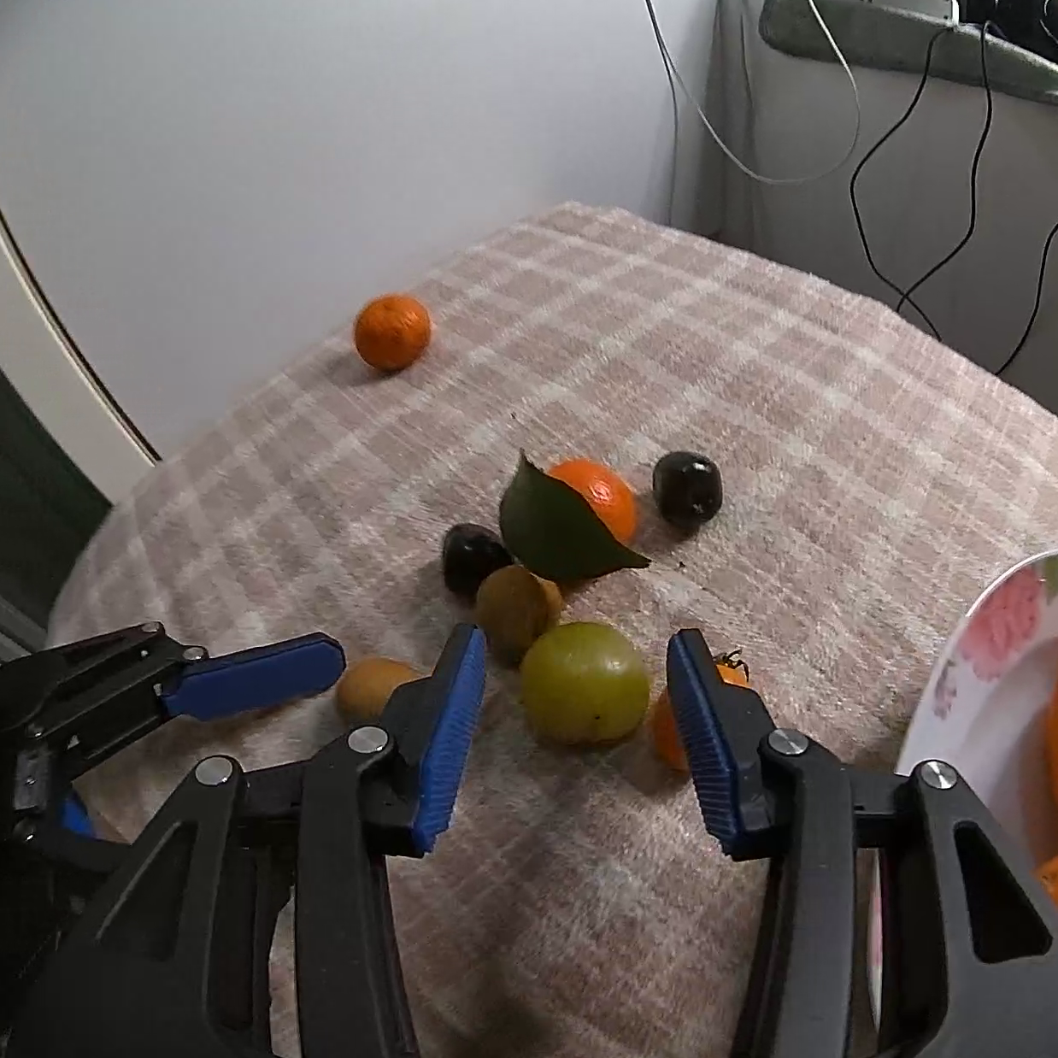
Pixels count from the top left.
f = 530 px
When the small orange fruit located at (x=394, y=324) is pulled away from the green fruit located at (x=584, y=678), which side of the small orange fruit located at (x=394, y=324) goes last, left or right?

Right.

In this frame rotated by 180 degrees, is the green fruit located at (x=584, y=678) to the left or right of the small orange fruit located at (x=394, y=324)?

Left.

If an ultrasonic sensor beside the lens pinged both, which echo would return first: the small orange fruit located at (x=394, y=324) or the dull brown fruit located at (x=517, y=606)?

The dull brown fruit.

